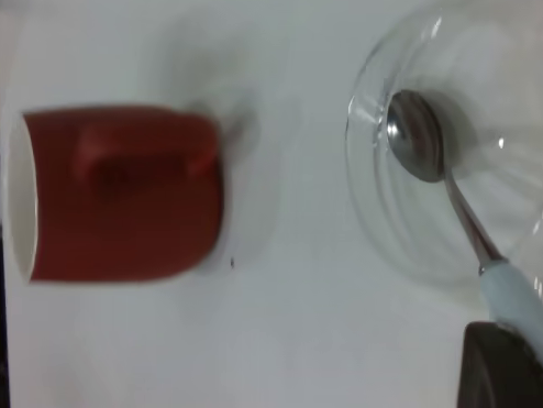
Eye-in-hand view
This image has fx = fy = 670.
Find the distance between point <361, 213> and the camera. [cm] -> 23.8 cm
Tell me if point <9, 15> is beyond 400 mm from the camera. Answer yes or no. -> yes
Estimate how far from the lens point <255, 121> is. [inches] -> 11.9 in
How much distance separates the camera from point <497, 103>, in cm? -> 18.5 cm
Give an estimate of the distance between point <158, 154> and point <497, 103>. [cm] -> 15.1 cm
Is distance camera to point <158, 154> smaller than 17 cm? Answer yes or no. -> no
